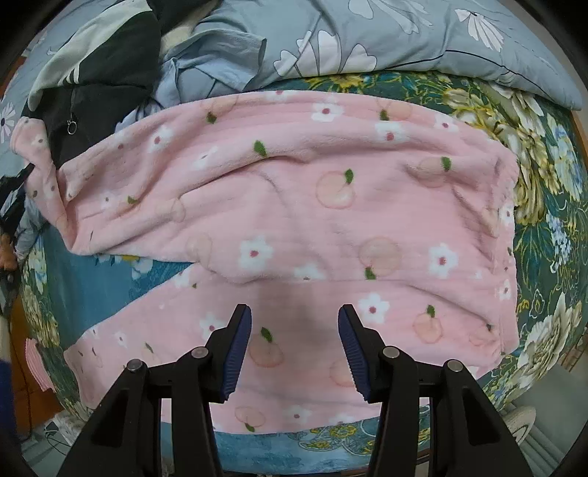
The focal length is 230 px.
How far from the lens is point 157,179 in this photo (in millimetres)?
221

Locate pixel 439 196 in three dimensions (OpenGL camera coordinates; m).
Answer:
(0.153, 0.057, -0.195)

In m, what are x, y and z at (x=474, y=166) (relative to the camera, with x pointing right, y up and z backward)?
(0.184, 0.086, -0.162)

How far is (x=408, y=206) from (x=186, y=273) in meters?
0.241

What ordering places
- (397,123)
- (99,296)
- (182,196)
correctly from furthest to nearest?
(99,296), (182,196), (397,123)

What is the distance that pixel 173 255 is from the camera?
9.26 inches

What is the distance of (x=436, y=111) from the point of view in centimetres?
18.4

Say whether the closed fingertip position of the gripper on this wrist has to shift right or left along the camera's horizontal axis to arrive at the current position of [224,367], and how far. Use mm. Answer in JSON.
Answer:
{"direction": "left", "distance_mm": 25}

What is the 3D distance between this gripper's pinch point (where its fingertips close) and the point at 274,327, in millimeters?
103

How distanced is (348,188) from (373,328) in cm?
13.9

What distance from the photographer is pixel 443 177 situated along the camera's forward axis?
7.12 inches

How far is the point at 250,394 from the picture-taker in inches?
9.07

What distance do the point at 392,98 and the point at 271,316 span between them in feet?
0.925

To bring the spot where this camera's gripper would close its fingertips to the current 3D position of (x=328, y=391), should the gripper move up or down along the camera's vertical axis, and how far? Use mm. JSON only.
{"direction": "down", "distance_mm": 119}

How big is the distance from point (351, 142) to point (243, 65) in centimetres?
14.9

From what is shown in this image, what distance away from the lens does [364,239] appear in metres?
0.199

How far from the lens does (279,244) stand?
0.209m

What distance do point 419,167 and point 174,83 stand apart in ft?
0.917

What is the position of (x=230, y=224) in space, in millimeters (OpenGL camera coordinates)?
(-60, 26, -213)

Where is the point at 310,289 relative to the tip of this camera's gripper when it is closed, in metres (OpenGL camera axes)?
(0.016, 0.000, -0.087)

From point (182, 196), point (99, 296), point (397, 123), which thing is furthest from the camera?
point (99, 296)

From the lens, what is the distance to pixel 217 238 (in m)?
0.212

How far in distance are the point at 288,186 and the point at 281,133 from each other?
5.2 cm

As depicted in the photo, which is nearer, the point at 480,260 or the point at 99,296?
the point at 480,260

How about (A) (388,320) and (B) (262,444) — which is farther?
(B) (262,444)

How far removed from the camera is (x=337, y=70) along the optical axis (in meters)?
0.197
